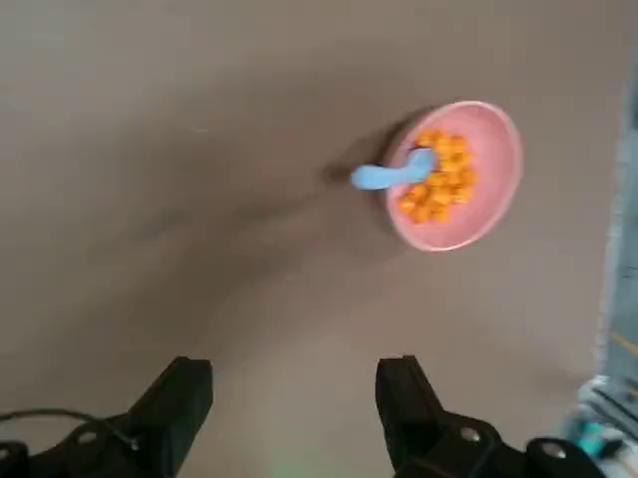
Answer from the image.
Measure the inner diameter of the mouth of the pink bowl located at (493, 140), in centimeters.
12.6

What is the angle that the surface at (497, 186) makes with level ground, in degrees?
76

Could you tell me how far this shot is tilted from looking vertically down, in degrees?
31

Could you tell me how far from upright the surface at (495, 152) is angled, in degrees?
19

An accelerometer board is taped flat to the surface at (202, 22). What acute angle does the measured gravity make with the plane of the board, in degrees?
90

